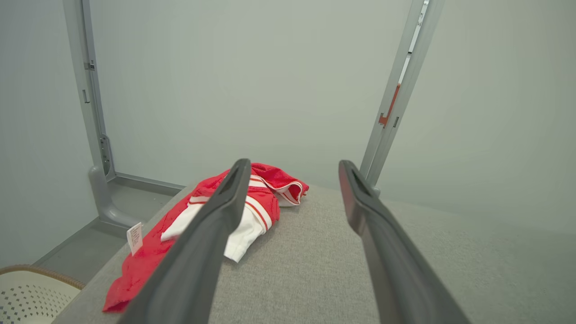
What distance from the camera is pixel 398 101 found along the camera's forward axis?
0.677 m

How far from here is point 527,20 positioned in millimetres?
546

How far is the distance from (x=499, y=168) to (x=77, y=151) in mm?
1287

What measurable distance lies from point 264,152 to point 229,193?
28.51 inches

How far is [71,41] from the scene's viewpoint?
506mm

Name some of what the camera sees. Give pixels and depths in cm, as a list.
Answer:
- garment [265,198]: 32.8 cm

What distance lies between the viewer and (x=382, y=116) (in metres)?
0.701

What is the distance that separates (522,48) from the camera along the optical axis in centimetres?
57.3

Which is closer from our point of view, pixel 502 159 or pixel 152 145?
pixel 502 159

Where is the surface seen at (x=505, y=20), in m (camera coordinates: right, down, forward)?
(0.585, -0.360, 0.554)

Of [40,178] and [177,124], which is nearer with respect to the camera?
[40,178]

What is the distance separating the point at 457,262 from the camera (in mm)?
331

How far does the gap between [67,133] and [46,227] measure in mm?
247

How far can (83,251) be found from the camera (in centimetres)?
66.6

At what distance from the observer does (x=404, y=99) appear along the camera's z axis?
672mm

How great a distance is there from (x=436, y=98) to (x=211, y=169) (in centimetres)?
81.0

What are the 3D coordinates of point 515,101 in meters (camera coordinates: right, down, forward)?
(0.681, -0.159, 0.626)

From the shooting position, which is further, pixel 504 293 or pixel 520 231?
pixel 520 231
